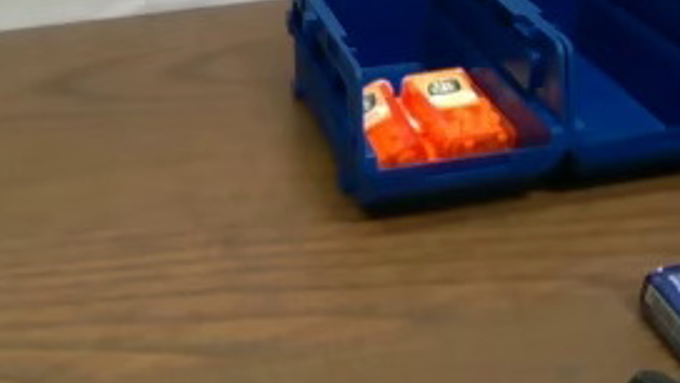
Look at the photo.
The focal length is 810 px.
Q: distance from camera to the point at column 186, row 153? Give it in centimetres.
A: 45.2 centimetres
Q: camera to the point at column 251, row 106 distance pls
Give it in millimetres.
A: 495 millimetres
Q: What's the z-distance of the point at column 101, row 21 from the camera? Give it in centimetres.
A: 59.3 centimetres
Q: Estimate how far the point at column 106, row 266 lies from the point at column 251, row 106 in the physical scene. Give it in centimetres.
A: 15.9 centimetres
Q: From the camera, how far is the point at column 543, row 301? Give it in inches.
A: 14.5 inches
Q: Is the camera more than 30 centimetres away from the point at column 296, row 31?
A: yes
